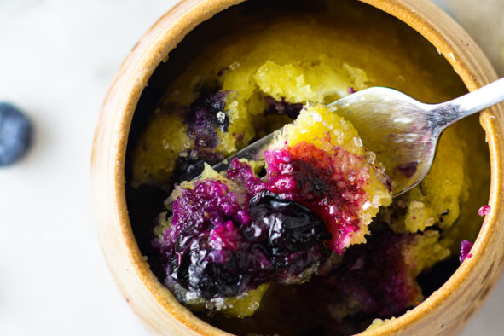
the mug cake at 304,183 physical width: 7.6 cm
real distance the mug interior at 303,12 to the mug cake at 304,183: 4.8 cm
breadth of the cooked blueberry at 285,228: 1.6 cm
